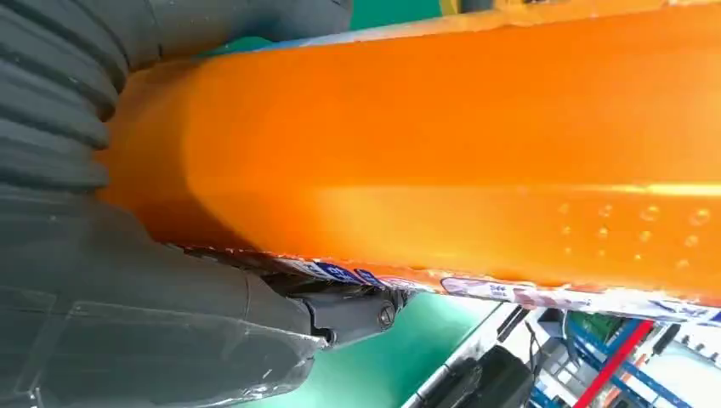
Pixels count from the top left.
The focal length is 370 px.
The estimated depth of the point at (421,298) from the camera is 0.552 meters.
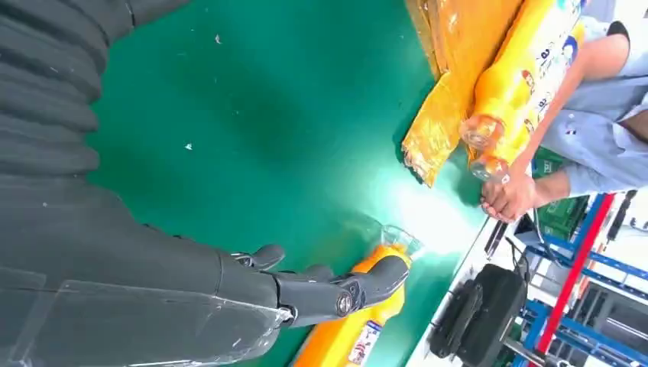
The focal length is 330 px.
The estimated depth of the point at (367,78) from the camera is 0.341 meters.
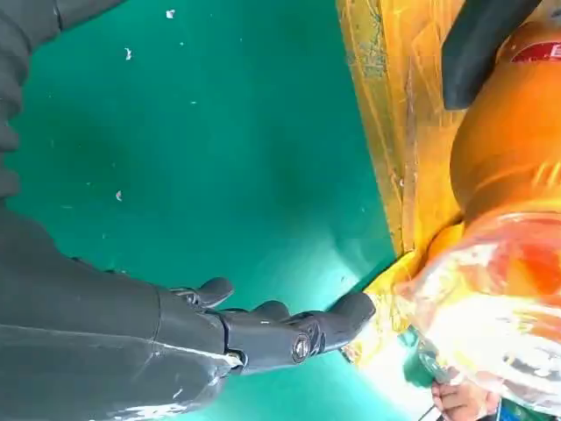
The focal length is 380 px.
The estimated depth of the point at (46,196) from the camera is 0.197 meters.
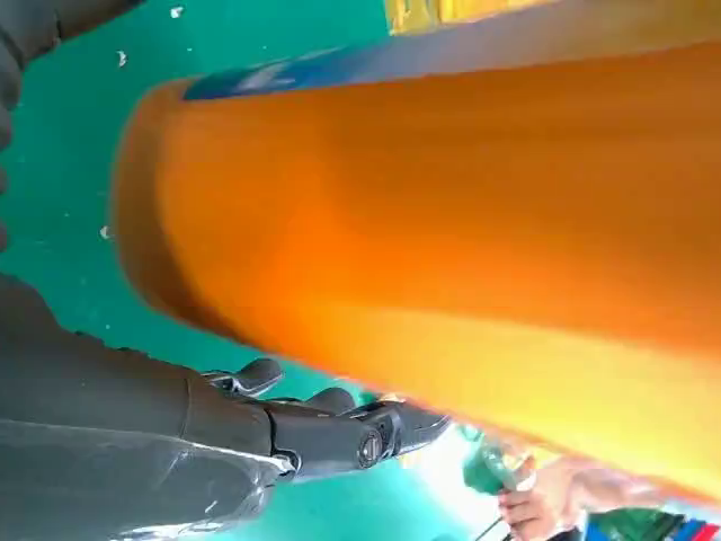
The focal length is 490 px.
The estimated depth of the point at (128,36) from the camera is 0.196 meters.
